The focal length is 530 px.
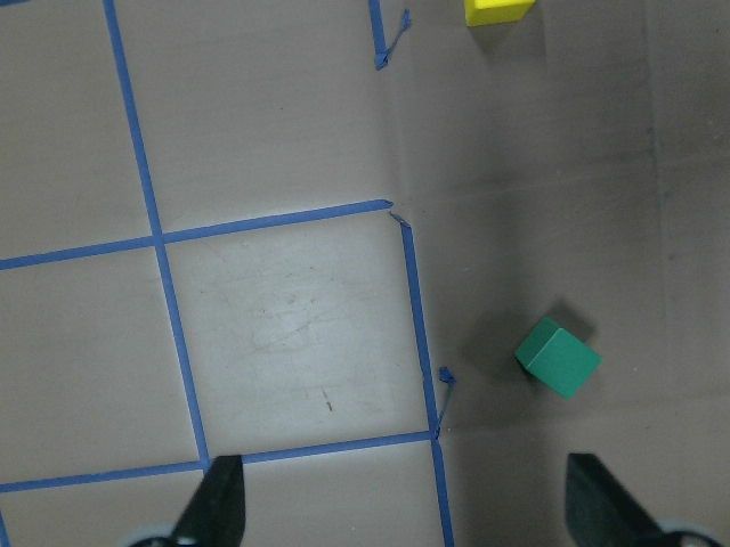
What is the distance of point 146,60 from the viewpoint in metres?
0.489

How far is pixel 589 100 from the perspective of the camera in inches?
18.95

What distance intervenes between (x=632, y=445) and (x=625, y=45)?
384mm

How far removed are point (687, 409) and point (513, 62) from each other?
37.9cm

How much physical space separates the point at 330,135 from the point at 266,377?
247mm

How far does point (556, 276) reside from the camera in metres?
0.508

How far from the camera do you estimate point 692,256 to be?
0.501 metres

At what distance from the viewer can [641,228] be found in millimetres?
498

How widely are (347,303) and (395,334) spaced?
5.6 cm

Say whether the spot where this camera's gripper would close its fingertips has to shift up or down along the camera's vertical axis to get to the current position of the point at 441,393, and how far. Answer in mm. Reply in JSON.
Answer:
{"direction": "down", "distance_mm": 61}

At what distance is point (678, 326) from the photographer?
51.2cm

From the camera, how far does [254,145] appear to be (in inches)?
19.60

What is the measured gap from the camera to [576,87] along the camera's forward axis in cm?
48.0

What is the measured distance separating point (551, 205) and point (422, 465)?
0.950ft

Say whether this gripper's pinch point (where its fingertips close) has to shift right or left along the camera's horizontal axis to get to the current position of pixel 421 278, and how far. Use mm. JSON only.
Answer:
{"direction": "right", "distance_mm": 39}

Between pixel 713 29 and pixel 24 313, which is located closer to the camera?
pixel 713 29

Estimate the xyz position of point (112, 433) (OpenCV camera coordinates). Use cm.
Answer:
(-26.5, 16.4, 54.8)

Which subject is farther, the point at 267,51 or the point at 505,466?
the point at 505,466

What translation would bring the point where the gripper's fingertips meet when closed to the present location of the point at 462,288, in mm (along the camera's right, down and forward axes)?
(79, -45, 353)

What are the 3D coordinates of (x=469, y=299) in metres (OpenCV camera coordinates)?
(0.099, 0.023, 0.514)

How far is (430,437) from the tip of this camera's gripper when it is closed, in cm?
39.5

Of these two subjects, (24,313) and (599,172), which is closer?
(599,172)

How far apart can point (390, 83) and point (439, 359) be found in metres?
0.267

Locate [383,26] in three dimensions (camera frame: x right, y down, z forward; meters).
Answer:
(0.014, -0.225, 0.478)

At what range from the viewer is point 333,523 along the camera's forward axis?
0.557m
